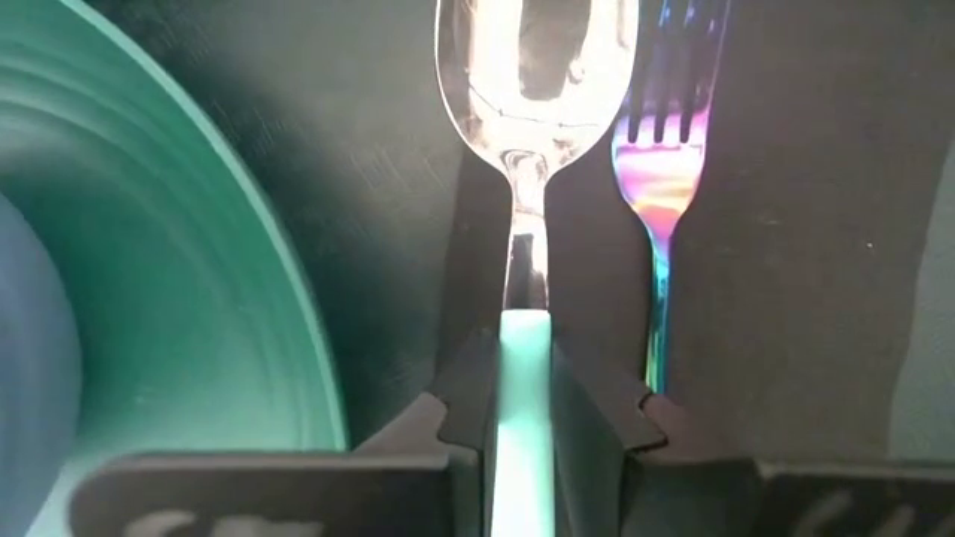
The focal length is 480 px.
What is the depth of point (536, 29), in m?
0.099
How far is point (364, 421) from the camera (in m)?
0.138
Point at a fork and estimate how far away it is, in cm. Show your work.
Pixel: (658, 149)
Edges: (617, 184), (693, 196)
Span in the image = sqrt((693 - 617)^2 + (196 - 184)^2) = 77 px
Actual span: about 1.9 cm
Distance = focal length * actual span / span in the image = 480 * 1.9 / 77 = 11.8 cm
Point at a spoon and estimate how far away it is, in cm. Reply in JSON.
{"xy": [531, 54], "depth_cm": 10.0}
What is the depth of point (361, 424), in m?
0.139
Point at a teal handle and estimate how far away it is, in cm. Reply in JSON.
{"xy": [523, 506], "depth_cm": 10.0}
